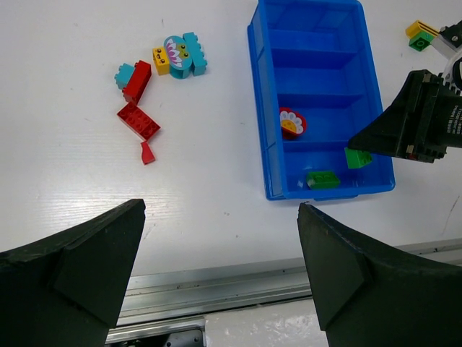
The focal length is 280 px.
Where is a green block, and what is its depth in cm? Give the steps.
Pixel: (318, 180)
Endpoints: (307, 181), (338, 179)
Apparent size = √((338 − 307)² + (181 − 179)²) = 31 px
Actual size ≈ 5.5 cm
Depth = focal length × actual size / apparent size = 280 × 5.5 / 31 = 49.7 cm
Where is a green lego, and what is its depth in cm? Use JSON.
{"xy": [419, 43], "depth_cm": 61.0}
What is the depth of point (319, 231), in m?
0.11
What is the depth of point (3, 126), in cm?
41.9
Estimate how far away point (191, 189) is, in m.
0.46
